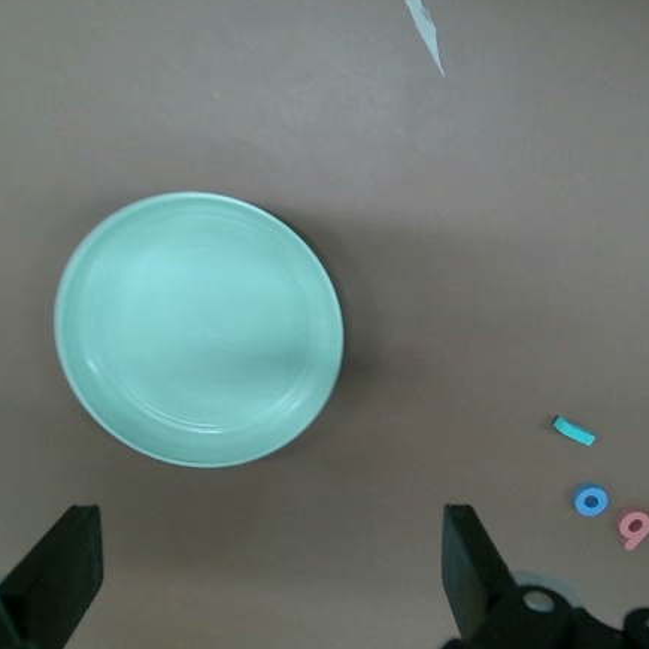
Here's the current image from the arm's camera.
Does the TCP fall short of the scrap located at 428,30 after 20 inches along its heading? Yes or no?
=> No
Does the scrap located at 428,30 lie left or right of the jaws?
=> Right
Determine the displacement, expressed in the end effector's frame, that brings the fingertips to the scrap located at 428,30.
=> 3.4 inches to the right / 8.5 inches up / 9.0 inches forward
